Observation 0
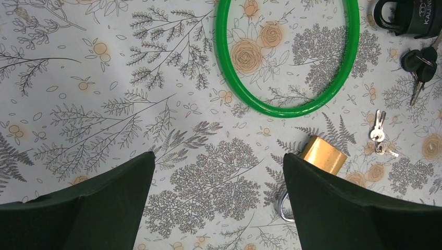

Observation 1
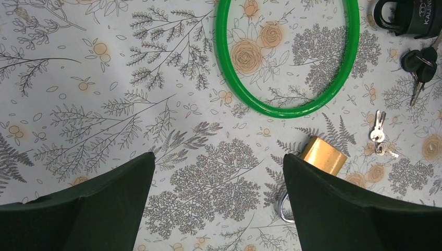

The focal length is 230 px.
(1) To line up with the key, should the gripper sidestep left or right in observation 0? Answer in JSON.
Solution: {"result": "right"}
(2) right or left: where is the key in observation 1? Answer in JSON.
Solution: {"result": "right"}
